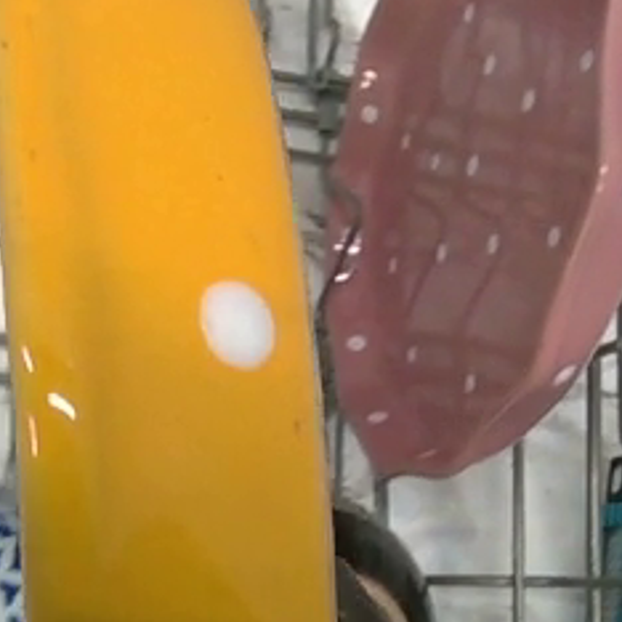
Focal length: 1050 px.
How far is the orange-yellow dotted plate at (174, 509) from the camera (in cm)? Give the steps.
Real size ≈ 2.2 cm
Edges: (20, 432), (317, 411)
Size in pixels = √((317 − 20)² + (432 − 411)²) = 298 px
Depth = focal length × real size / size in pixels = 1050 × 2.2 / 298 = 7.8 cm
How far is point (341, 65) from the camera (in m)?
0.434
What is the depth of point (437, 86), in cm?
36.7
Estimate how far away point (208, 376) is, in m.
0.075
